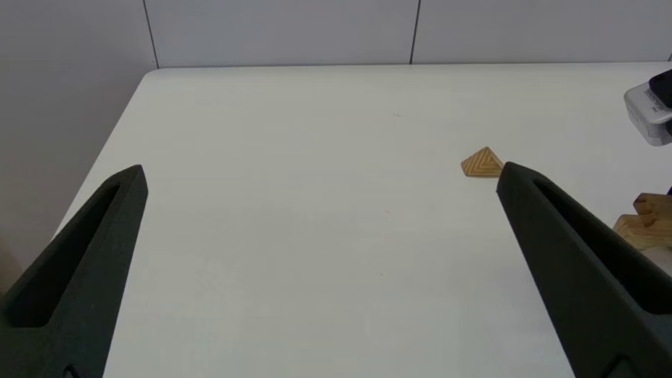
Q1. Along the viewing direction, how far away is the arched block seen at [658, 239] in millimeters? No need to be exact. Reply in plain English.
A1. The arched block seen at [658, 239] sits about 422 mm away.

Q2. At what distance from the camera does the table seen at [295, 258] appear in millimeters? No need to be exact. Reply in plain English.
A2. I'd estimate 425 mm.

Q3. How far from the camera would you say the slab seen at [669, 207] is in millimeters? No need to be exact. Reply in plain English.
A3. Its depth is about 416 mm.

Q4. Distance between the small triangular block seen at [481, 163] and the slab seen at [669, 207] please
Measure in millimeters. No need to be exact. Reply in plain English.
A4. Somewhere around 171 mm.

